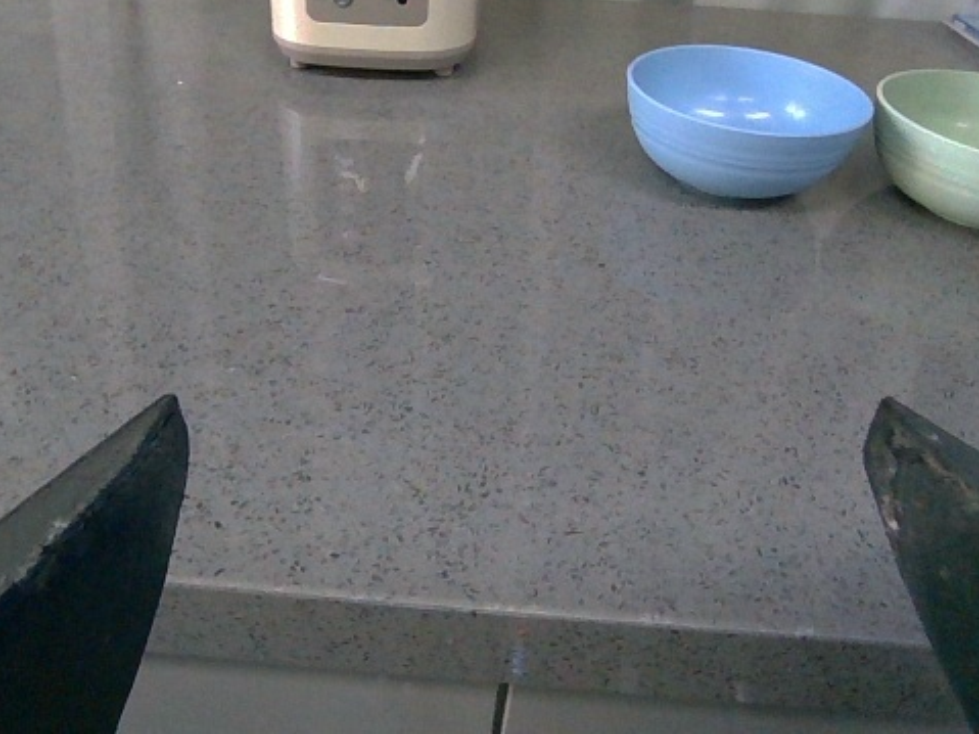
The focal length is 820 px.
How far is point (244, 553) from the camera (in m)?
0.252
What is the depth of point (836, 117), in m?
0.458
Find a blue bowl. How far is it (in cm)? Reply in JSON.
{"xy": [710, 101], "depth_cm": 50.9}
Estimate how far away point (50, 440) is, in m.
0.289
